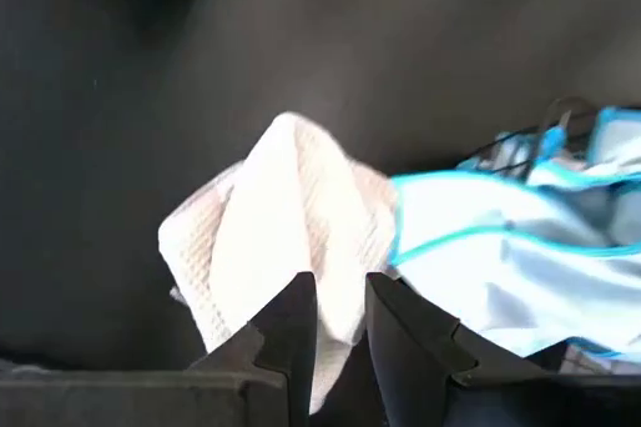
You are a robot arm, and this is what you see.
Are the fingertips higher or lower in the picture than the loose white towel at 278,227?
In the picture, the fingertips appear lower than the loose white towel at 278,227.
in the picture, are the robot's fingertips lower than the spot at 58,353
No.
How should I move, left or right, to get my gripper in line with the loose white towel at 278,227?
Hmm, left.
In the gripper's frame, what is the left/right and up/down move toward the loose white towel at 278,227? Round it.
Go 0.03 m left and 0.05 m down.
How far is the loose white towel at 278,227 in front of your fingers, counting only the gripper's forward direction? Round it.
0.18 m ahead.
